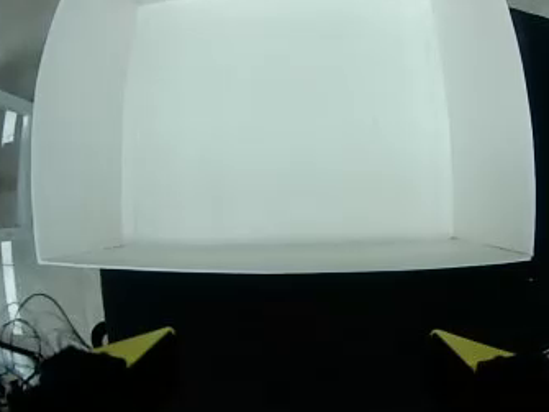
point x=172, y=179 to point x=245, y=196 straight line (inches):
3.2
depth at point x=38, y=150 (inches):
8.9
depth order point x=33, y=278 vs point x=359, y=347 - farther:
point x=33, y=278
point x=127, y=41 observed depth (inches):
14.0
point x=172, y=179 depth from viewpoint (inches):
14.1
point x=310, y=296 camera range (inches):
13.7
measured depth of point x=245, y=196 (inches):
13.9
